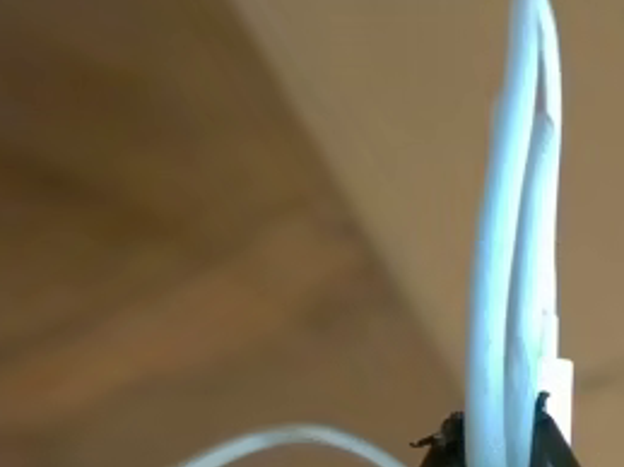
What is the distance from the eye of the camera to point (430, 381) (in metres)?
0.341

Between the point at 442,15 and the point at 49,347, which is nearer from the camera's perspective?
the point at 49,347

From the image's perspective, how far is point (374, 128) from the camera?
0.357m

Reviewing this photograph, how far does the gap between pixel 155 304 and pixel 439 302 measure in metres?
0.126

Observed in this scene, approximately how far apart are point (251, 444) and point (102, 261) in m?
0.084

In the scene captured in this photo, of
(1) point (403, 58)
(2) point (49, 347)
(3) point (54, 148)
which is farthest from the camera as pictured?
(1) point (403, 58)

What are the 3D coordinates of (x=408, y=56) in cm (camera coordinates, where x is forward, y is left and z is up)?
(32.9, -4.1, 7.5)

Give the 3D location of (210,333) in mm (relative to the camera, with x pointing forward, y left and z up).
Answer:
(304, 35, -37)

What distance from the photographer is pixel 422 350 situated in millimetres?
345

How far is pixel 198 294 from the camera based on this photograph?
0.308m

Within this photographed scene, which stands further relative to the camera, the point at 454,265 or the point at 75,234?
the point at 454,265

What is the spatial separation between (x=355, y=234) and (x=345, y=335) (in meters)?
0.048

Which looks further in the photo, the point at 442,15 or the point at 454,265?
the point at 454,265

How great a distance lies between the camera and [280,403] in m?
0.305

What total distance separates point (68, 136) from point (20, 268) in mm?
55

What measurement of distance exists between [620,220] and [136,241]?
7.05 inches

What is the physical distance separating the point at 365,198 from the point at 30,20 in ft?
0.495

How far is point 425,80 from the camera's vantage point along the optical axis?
0.326 m

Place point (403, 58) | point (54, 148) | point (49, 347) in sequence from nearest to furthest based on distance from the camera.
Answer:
1. point (49, 347)
2. point (54, 148)
3. point (403, 58)

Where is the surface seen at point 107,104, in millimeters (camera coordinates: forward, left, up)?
(323, 77, 50)

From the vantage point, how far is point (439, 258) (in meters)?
0.356

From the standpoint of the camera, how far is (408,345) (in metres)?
0.343

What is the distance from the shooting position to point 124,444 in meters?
0.275
